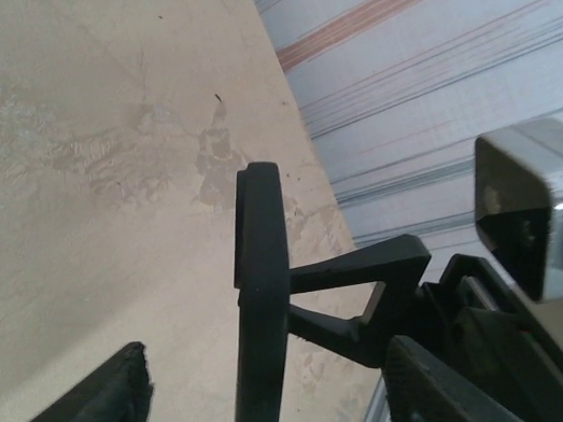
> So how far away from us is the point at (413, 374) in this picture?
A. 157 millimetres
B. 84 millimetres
B
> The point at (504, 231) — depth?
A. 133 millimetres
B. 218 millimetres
A
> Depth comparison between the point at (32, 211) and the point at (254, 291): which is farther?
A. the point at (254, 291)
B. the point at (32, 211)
B
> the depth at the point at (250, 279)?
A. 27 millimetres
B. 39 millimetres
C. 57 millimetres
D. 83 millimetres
D
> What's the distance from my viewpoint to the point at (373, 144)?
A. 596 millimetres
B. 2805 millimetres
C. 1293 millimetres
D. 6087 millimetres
A
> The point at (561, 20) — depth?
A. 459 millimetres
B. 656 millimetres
A
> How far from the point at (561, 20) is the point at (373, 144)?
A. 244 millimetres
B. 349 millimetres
A
